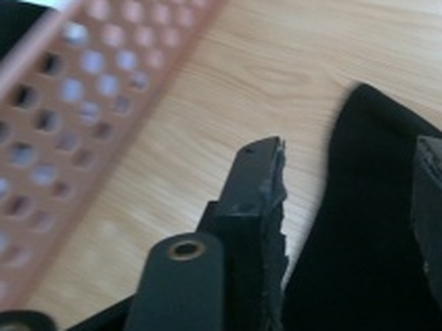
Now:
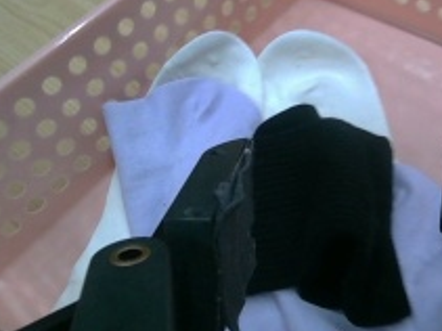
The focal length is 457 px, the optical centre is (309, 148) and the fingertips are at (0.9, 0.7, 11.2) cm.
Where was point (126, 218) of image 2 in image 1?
out of view
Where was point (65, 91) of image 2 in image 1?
out of view
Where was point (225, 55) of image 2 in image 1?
out of view
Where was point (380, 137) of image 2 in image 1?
[42, 6]
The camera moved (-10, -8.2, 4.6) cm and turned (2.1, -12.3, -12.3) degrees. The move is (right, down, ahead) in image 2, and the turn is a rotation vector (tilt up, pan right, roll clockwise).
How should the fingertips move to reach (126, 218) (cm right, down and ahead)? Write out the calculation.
Match in image 1: out of view, so can't triangulate
Depth by eye ≈ 22.6 cm
Right of the camera = (x - centre x) × depth / focal length = (126 - 309) × 22.6 / 457 = -9.0 cm
Down from the camera = (y - centre y) × depth / focal length = (218 - 148) × 22.6 / 457 = 3.5 cm
From the fingertips = (right, down, depth) - fingertips = (-9.0, 3.5, 22.6) - (0.9, 0.7, 11.2) = (-9.9, 2.8, 11.4) cm
Would the fingertips close on that exact spot? no
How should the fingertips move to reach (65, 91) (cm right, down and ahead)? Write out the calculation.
Match in image 1: out of view, so can't triangulate
Depth by eye ≈ 21.5 cm
Right of the camera = (x - centre x) × depth / focal length = (65 - 309) × 21.5 / 457 = -11.5 cm
Down from the camera = (y - centre y) × depth / focal length = (91 - 148) × 21.5 / 457 = -2.7 cm
From the fingertips = (right, down, depth) - fingertips = (-11.5, -2.7, 21.5) - (0.9, 0.7, 11.2) = (-12.4, -3.4, 10.3) cm
Would the fingertips close on that exact spot? no
